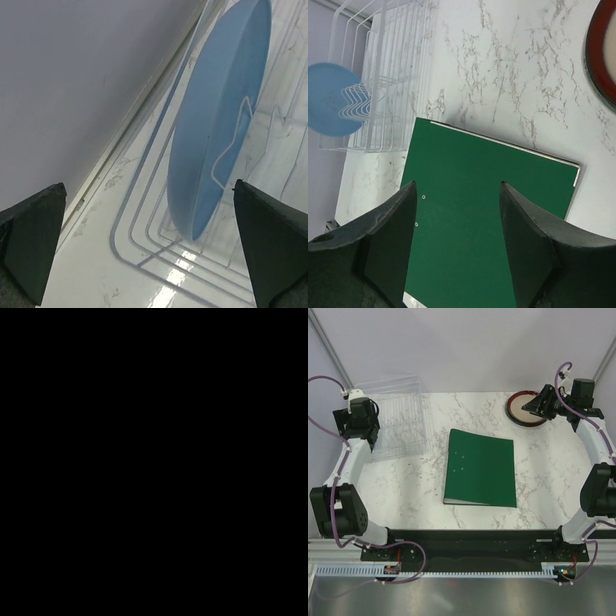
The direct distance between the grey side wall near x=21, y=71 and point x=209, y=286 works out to 289 millimetres.
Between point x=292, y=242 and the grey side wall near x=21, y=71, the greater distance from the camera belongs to the grey side wall near x=21, y=71.
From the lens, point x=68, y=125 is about 348 millimetres away.
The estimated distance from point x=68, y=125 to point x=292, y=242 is 304 millimetres.
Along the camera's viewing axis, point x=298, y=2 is 362 millimetres out.
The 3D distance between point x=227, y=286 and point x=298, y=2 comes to 351 millimetres.
